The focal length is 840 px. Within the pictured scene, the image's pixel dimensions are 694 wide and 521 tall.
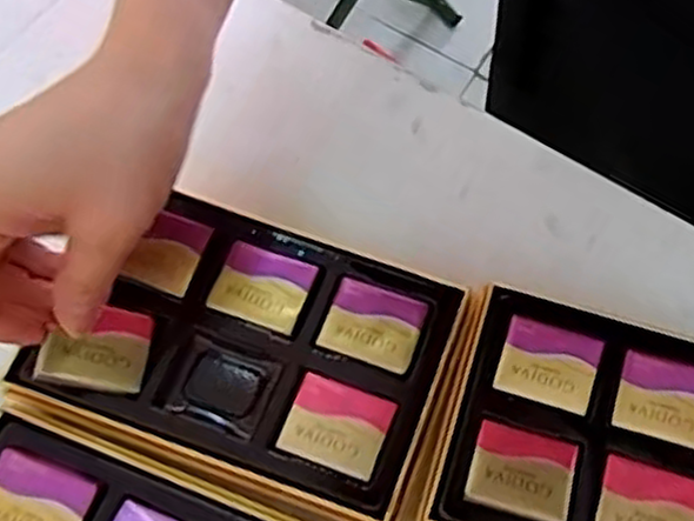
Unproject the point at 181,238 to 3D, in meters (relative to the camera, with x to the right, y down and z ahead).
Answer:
(-0.069, -0.010, 0.369)

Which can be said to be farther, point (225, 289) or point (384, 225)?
point (384, 225)

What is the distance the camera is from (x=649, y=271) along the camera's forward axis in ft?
1.248

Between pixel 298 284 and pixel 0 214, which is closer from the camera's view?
pixel 0 214

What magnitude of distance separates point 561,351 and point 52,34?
0.311m

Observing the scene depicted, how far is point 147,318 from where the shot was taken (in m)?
0.358

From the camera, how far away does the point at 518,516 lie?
1.055 ft

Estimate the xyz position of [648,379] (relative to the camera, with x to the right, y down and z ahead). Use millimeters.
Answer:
(122, 48, 333)

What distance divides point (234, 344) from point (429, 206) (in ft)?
0.375

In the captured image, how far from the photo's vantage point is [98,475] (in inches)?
13.29

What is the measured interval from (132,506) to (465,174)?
0.205 metres

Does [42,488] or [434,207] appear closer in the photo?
[42,488]

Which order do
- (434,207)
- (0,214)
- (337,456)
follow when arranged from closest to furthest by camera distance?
(0,214) < (337,456) < (434,207)

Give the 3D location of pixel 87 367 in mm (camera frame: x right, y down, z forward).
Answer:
(-99, 40, 343)

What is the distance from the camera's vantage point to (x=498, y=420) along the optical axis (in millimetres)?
335

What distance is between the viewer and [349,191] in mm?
412

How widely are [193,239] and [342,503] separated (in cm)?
12.6

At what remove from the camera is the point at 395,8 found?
4.474 ft

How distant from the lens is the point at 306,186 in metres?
0.416

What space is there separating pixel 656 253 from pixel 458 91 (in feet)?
3.215

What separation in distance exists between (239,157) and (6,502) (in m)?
0.184

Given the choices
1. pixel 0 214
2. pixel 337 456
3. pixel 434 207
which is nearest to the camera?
pixel 0 214

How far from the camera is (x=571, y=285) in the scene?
1.263ft
